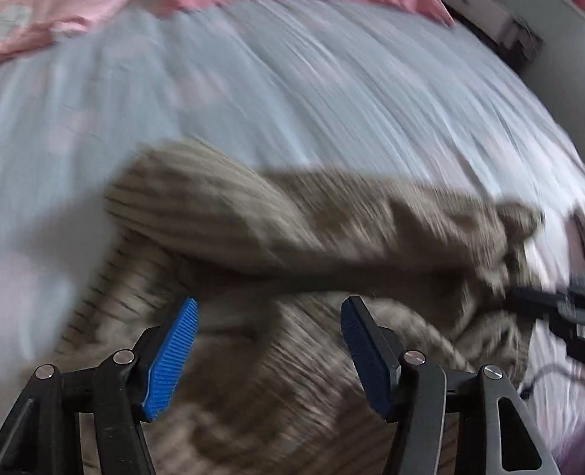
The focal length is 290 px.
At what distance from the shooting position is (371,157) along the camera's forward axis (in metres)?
0.256

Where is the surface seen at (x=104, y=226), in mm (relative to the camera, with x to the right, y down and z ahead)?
(-146, -7, 191)

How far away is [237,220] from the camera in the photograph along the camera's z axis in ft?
0.494

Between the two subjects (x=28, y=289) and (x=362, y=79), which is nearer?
(x=28, y=289)

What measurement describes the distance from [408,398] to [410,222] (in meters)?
0.117

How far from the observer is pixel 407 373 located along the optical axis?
0.232ft

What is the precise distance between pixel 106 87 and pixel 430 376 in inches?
15.16

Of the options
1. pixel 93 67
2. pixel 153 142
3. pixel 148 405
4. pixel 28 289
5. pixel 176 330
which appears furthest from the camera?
pixel 93 67

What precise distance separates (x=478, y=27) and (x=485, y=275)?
1218 millimetres

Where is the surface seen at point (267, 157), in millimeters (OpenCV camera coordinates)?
(-21, -68, 238)

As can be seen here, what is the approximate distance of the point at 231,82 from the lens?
27.6 cm

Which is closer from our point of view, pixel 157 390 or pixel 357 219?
pixel 157 390

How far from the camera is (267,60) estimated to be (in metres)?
0.303

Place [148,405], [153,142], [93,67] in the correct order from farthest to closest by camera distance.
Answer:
1. [93,67]
2. [153,142]
3. [148,405]

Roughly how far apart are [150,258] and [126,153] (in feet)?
0.384

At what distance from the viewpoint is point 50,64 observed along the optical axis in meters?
0.269

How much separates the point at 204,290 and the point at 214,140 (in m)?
0.136

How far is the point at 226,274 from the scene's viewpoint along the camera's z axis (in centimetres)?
18.1

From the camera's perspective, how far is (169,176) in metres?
0.158

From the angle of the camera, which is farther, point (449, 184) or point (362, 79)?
point (362, 79)

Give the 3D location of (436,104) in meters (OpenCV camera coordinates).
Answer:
(0.197, -0.173, 0.320)

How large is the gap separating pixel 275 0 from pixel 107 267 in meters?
0.535

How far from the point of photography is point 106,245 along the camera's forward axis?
7.28 inches
